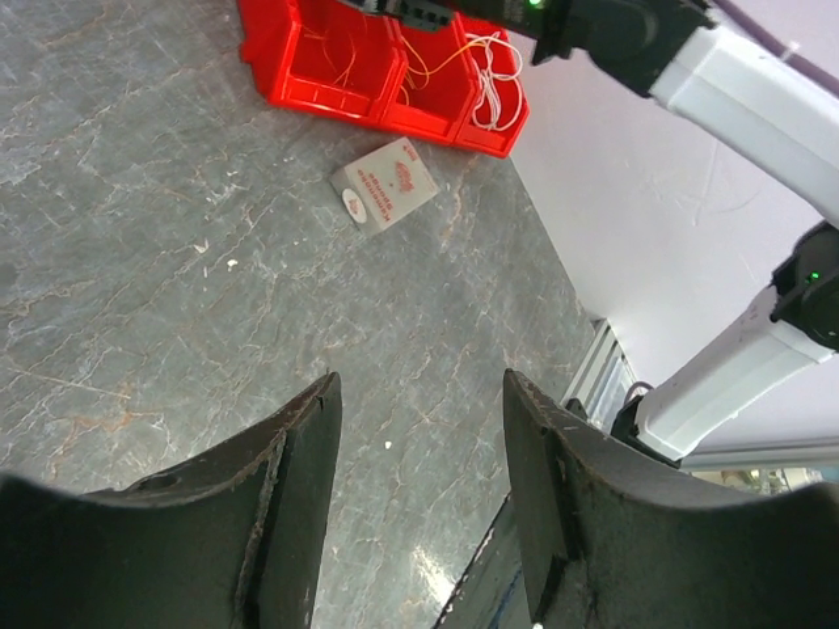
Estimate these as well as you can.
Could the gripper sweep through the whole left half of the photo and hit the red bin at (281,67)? yes
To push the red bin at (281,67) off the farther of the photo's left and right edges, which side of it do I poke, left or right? left
